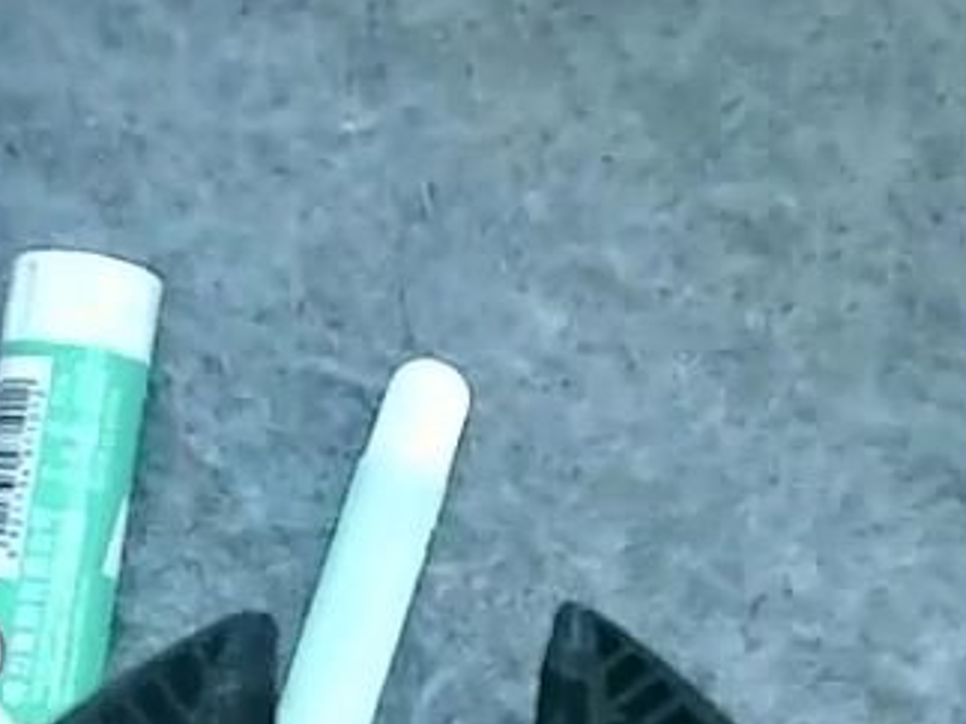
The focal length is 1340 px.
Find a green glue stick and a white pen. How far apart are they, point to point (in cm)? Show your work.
Green glue stick: at (64, 471), depth ≈ 16.8 cm
White pen: at (384, 504), depth ≈ 17.2 cm
Difference in the image plane ≈ 4.0 cm
Depth difference = 17.2 - 16.8 = 0.4 cm
Straight-line distance = sqrt(difference in the image plane^2 + depth difference^2) = sqrt(4.0^2 + 0.4^2) = 4.0 cm
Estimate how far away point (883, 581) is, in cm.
17.7
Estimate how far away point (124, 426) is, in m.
0.173
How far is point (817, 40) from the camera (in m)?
0.195
